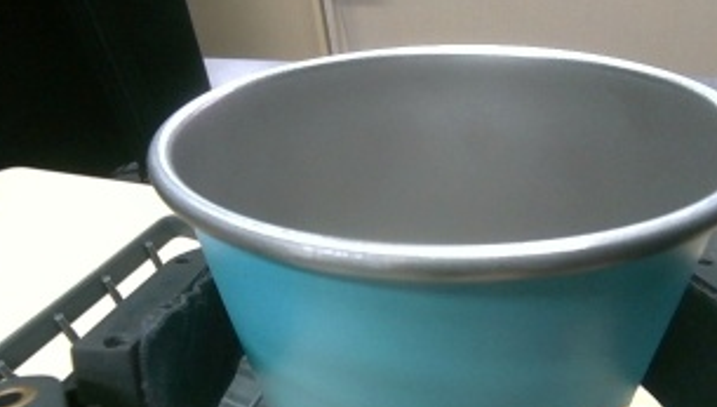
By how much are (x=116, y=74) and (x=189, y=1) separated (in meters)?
0.469

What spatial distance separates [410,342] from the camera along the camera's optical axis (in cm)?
5.2

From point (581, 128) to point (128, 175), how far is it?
5.266 ft

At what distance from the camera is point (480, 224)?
131mm

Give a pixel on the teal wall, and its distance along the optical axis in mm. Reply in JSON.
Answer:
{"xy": [443, 365], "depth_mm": 53}

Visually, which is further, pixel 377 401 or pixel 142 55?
pixel 142 55

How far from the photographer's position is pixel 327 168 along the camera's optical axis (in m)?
0.123

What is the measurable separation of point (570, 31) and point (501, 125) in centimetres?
131.8

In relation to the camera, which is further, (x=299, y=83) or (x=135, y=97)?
(x=135, y=97)

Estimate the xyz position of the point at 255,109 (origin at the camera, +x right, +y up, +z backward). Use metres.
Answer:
(-0.020, 0.018, -0.101)

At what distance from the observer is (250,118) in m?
0.100

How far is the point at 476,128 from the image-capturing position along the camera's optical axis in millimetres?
125

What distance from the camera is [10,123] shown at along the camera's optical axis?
47.88 inches

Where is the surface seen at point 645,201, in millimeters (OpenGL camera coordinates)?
(51, 0, -87)

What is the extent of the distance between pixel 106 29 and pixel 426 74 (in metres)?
1.408

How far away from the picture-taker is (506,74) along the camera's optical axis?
0.376ft

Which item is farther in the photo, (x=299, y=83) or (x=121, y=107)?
(x=121, y=107)

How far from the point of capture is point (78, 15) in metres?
1.283
